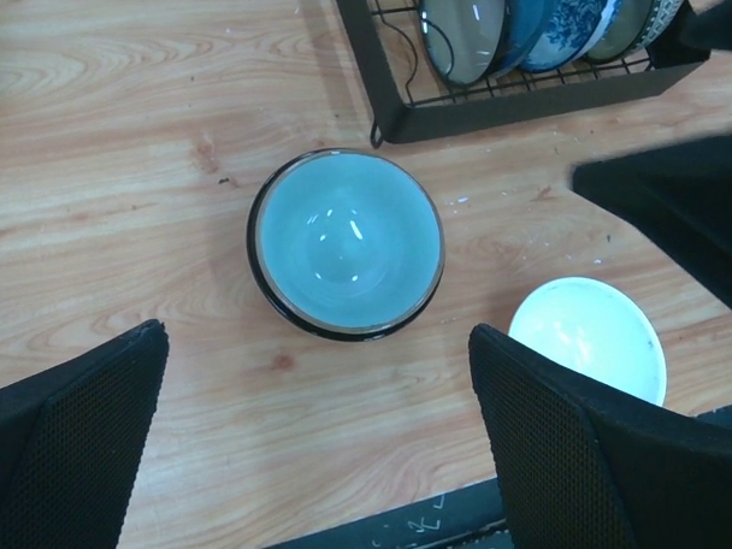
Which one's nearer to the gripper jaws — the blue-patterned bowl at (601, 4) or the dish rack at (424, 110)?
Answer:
The dish rack is the closer one.
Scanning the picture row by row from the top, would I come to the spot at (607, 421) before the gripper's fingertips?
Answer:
No.
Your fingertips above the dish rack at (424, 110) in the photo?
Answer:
No.
